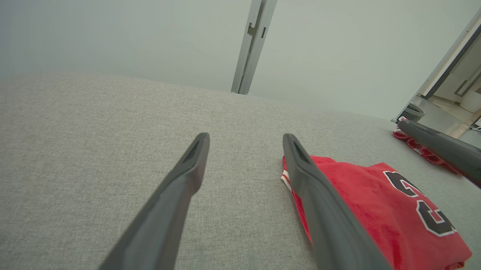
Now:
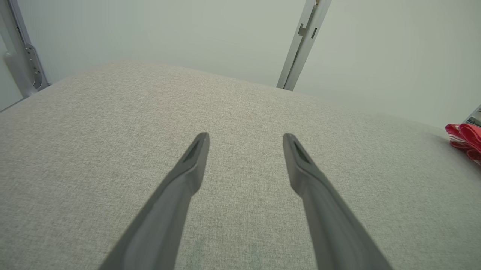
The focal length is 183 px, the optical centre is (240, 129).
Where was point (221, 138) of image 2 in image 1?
[151, 167]
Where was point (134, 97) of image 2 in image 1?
[41, 123]
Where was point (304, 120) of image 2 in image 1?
[252, 130]
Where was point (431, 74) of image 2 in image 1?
[373, 68]
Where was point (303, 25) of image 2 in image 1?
[251, 24]
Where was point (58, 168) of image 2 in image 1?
out of view
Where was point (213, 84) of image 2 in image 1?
[149, 96]
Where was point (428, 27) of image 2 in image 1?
[368, 24]
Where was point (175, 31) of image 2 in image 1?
[110, 33]
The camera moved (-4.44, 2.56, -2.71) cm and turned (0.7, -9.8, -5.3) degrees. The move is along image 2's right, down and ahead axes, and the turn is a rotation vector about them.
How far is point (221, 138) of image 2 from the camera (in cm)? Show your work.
Same point in image 1: (151, 167)
Lens distortion: small
With the camera's turn undone = (151, 167) rotated by (-0.7, 9.8, 5.3) degrees = (184, 160)
Parallax in x = 184 - 221 = -37 px
Pixels from centre = 184 - 240 = -56 px
Depth = (focal length * move right - pixels from centre * move ahead) / parallax = (183 * (-4.44) - (-56) * (-2.71)) / (-37) = (-812.52 - 151.76) / (-37) = -964.28 / (-37) = 26.1 cm
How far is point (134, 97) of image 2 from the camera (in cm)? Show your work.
Same point in image 1: (41, 123)
Lens distortion: too large to triangulate
Depth: about 29.0 cm
